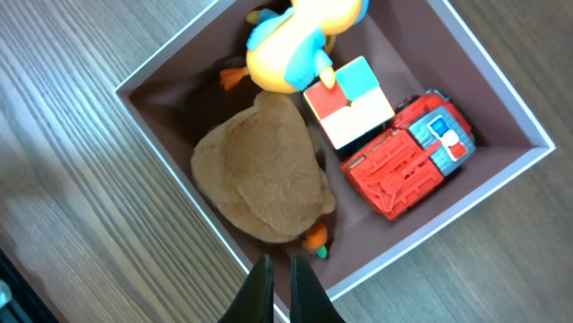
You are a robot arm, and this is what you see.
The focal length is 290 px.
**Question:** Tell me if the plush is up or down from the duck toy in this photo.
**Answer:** down

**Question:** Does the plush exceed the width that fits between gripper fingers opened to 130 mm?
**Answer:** no

